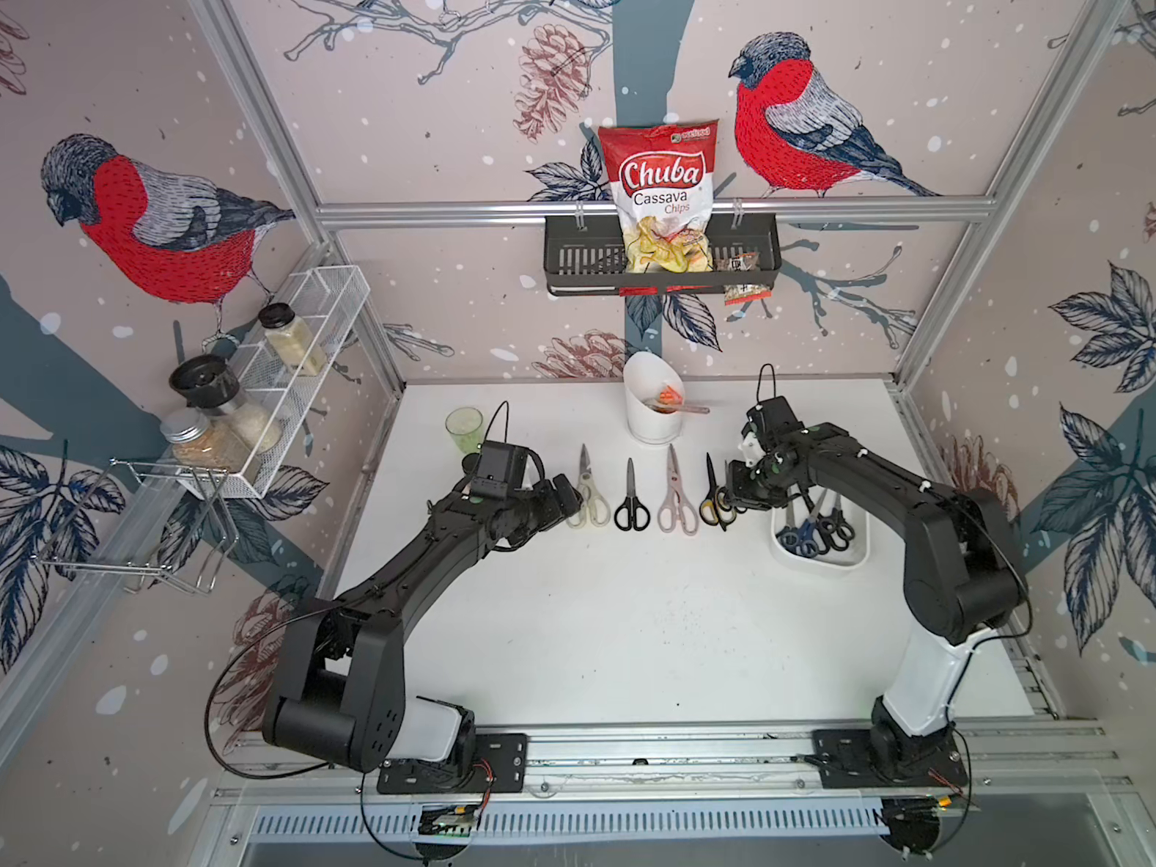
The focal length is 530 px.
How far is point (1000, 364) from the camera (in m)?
0.956
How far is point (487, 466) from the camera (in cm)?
70.4
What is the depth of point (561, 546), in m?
0.972
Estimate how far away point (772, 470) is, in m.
0.793
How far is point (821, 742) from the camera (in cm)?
76.2
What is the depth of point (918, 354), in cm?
121.3
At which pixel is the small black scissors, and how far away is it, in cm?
(633, 515), 100.2 cm
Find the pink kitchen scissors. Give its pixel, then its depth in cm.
(678, 515), 100.3 cm
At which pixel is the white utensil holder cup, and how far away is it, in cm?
(654, 394), 111.1 cm
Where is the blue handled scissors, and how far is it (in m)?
(800, 540), 0.948 m
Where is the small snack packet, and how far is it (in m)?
(736, 294), 0.910 m
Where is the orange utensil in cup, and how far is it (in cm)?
(669, 401), 108.6 cm
